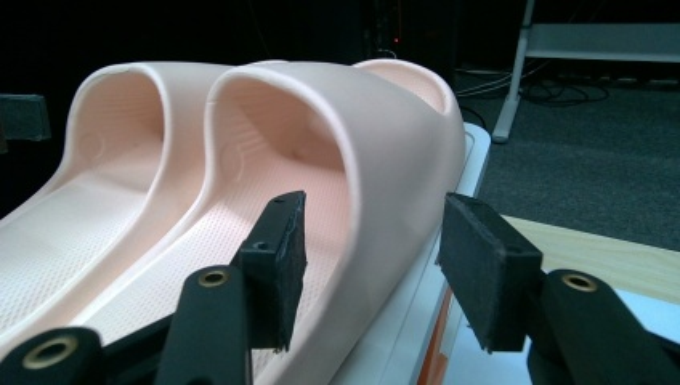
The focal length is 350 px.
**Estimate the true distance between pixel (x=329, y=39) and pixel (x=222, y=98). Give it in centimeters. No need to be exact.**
~146 centimeters

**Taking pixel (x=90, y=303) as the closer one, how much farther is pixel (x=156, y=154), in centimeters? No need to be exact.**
Just about 10 centimeters.

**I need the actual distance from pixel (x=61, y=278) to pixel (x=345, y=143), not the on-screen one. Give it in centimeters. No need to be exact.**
approx 13 centimeters

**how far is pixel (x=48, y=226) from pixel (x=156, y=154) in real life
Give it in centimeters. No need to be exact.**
I get 7 centimeters.

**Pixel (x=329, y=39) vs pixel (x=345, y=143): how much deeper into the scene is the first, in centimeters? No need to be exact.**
Approximately 136 centimeters.

